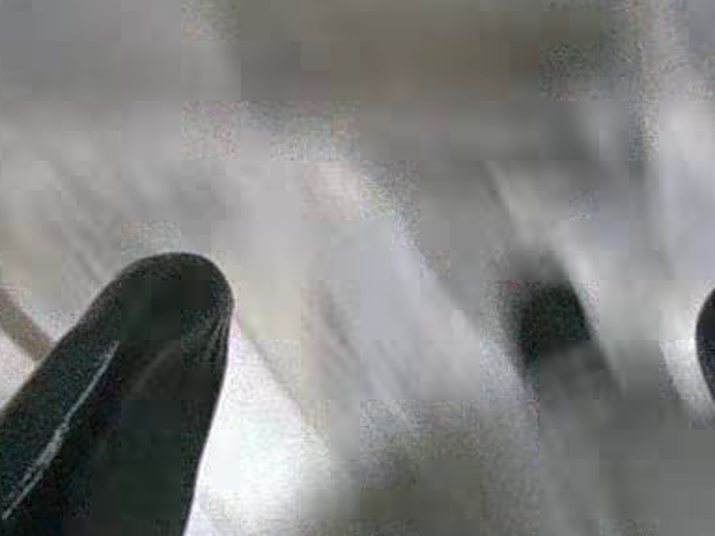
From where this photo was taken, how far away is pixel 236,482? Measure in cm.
72.7 centimeters.
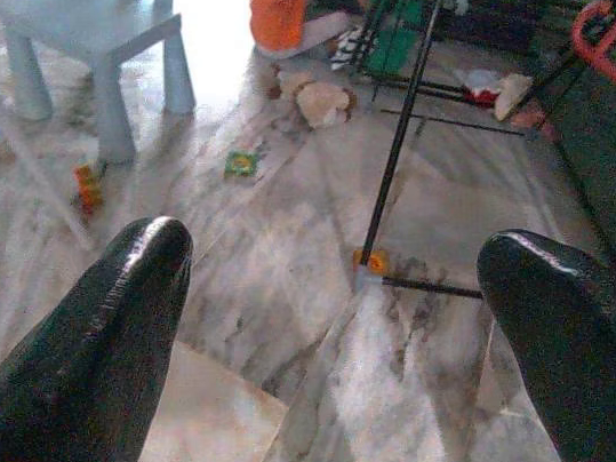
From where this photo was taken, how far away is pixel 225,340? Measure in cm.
83.5 centimeters.
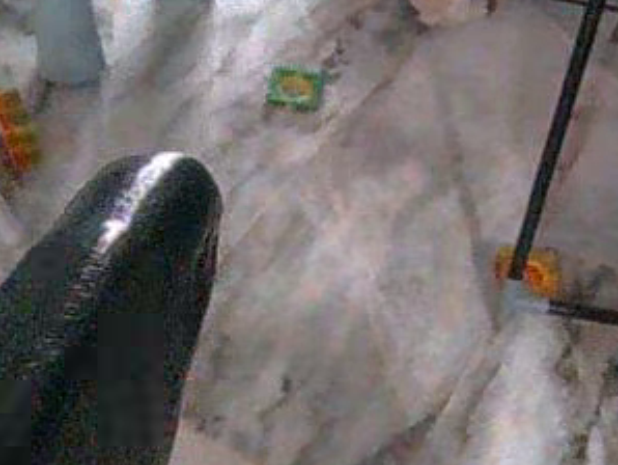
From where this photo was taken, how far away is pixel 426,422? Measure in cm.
86.1 centimeters.
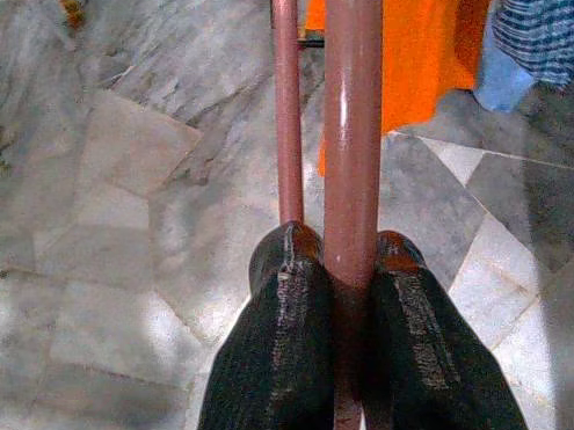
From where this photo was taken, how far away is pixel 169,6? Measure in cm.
127.5 centimeters.
